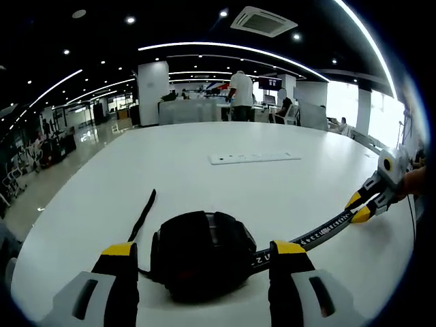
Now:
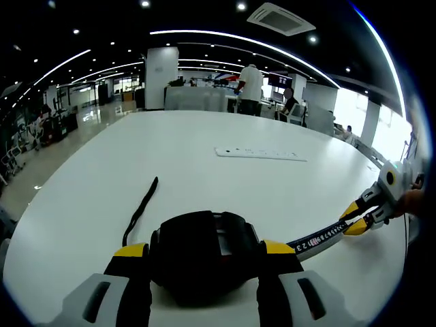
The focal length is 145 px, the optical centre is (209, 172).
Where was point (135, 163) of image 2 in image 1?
[133, 178]
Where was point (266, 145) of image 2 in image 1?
[261, 148]
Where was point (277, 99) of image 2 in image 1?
[269, 102]
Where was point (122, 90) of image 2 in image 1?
[117, 108]
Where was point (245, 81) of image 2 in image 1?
[236, 88]
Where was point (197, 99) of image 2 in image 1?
[191, 111]
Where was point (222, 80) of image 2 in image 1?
[214, 90]
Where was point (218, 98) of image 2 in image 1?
[211, 108]
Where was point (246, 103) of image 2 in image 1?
[240, 109]
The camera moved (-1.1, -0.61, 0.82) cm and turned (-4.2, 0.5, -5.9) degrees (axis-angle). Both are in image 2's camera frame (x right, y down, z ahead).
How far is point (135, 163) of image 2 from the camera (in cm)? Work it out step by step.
Match in image 1: (133, 178)
Lens distortion: too large to triangulate
Depth ≈ 28.4 cm
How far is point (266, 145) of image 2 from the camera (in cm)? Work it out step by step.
Match in image 1: (261, 148)
Lens distortion: small
Without the rotation = (261, 148) rotated by (4.2, -0.5, 5.9) degrees = (263, 143)
Parallax in x = 263 - 266 = -3 px, too small to triangulate
Depth ≈ 44.1 cm
